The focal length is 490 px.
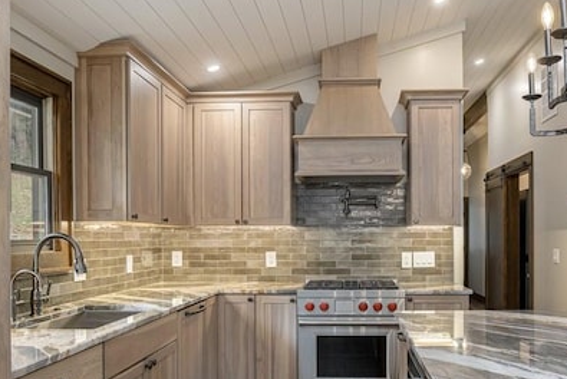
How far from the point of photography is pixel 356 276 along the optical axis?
13.4 feet

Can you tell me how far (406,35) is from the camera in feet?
13.6

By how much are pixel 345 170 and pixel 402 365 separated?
1.75 meters

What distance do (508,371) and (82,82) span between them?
9.08ft

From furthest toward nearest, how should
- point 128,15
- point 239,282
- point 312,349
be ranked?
1. point 239,282
2. point 312,349
3. point 128,15

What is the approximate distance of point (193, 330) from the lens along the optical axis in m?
3.09

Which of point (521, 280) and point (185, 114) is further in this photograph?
point (521, 280)

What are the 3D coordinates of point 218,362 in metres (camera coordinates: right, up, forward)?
(-0.46, -1.26, 3.54)

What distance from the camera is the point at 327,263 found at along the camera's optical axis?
4136 mm

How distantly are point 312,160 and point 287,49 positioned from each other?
0.88m

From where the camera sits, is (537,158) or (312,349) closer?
(312,349)

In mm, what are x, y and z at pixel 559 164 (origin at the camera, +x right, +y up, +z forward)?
(2401, 216, 4185)

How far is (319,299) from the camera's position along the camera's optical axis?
347 centimetres

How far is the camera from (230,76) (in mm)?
4181

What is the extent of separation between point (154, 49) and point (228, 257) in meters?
1.79

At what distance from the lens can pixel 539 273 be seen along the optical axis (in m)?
4.63

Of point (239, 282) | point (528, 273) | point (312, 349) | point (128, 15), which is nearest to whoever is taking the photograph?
point (128, 15)

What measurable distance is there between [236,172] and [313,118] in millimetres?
750

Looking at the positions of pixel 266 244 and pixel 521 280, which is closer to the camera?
pixel 266 244

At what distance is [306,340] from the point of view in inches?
137

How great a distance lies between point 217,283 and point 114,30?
209cm

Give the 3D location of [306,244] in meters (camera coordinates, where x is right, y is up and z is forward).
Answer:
(0.20, -0.47, 4.17)

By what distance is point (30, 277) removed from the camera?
2.59 metres
